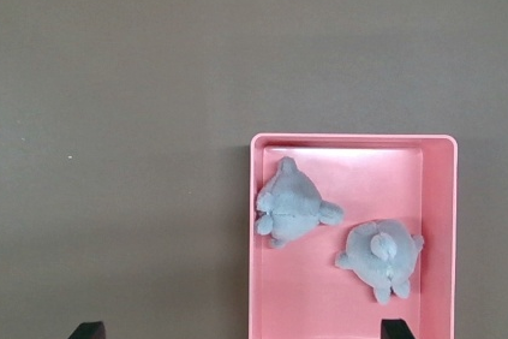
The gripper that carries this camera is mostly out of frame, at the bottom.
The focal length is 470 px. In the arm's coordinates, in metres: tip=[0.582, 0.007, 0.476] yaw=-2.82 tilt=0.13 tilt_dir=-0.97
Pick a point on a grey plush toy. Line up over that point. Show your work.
Grey plush toy: pixel (291, 206)
Spot straight below the gripper: (274, 211)
Gap right in the image ≈ 0.020 m
Gap up in the image ≈ 0.005 m
Image right, in the arm's axes = (cos(yaw), sin(yaw)) = (cos(-2.82), sin(-2.82)) = (-0.949, -0.316)
Image up, in the arm's axes = (-sin(yaw), cos(yaw)) = (0.316, -0.949)
Move = gap right × image right + gap up × image up = 0.020 × (-0.949, -0.316) + 0.005 × (0.316, -0.949) = (-0.017, -0.011) m
Goal = tip + move = (0.582, 0.007) + (-0.017, -0.011) = (0.565, -0.004) m
Distance to move = √((-0.017)² + (-0.011)²) = 0.02025 m
Lined up already (within 0.02 m)? 0.02025 ≥ 0.02, so no
